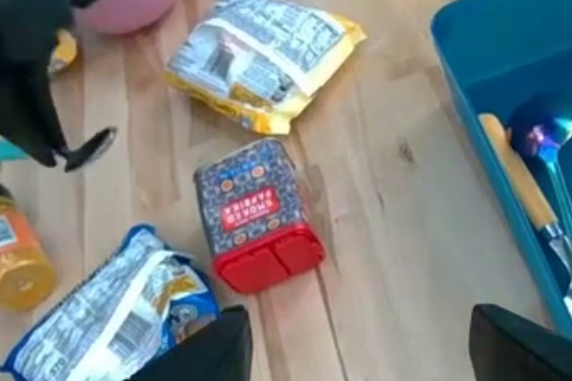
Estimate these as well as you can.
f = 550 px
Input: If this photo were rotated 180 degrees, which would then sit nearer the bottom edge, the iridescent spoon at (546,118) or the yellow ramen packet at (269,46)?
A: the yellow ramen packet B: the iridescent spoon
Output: A
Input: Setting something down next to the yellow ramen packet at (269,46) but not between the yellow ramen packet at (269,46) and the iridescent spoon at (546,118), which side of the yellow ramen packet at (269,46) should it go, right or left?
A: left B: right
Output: A
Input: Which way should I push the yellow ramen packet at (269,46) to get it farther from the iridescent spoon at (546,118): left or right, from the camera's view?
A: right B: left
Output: B
